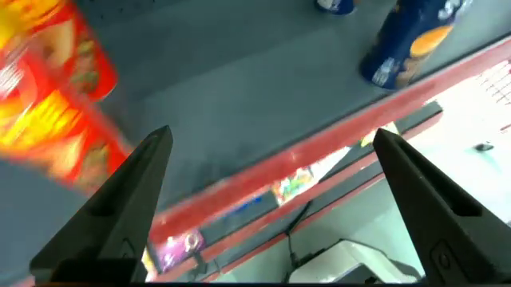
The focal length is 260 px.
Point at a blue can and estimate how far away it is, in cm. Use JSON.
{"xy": [416, 29], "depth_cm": 26.6}
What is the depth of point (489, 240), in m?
0.072
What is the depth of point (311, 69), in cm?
35.3
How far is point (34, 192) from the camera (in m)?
0.270
